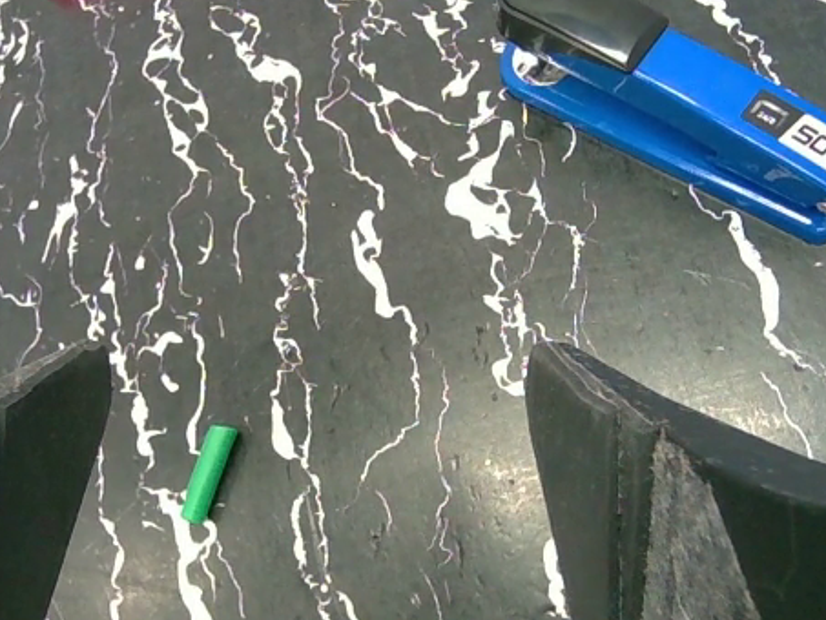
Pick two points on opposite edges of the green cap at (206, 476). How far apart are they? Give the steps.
Real size ≈ 4.0 cm
Edge pixels: (191, 520), (224, 427)
Size in the image = sqrt((224 - 191)^2 + (520 - 427)^2) = 99 px
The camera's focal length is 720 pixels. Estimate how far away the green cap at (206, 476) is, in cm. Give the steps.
Depth = focal length * real size / size in the image = 720 * 4.0 / 99 = 29.1 cm
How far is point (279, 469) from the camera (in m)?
0.302
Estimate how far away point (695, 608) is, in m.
0.078
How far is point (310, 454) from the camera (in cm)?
29.9
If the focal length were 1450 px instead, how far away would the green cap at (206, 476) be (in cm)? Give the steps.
Depth = focal length * real size / size in the image = 1450 * 4.0 / 99 = 58.6 cm
